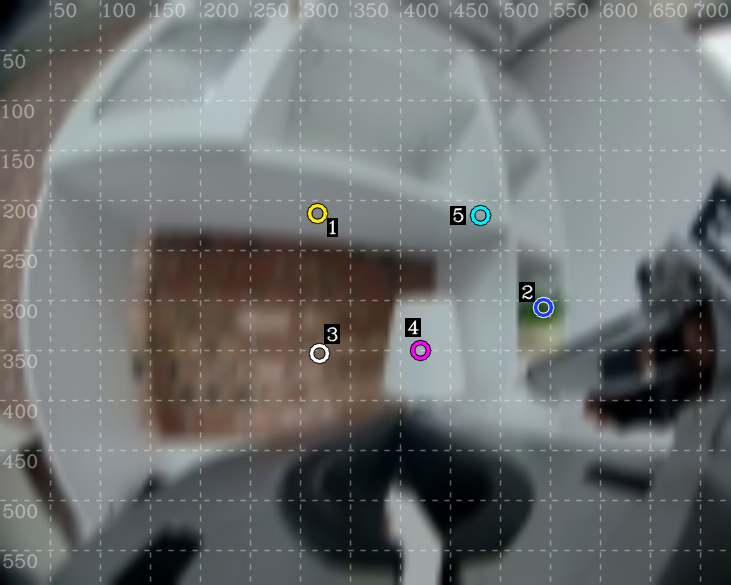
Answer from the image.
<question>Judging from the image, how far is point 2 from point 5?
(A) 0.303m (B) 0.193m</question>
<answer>A</answer>
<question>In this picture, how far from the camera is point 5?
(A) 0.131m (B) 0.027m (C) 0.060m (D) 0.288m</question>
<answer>D</answer>
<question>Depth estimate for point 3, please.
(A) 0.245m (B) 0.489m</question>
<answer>B</answer>
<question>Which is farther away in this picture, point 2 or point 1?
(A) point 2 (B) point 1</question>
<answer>A</answer>
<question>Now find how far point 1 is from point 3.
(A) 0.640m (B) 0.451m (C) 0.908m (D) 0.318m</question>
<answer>D</answer>
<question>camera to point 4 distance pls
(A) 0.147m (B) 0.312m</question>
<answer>B</answer>
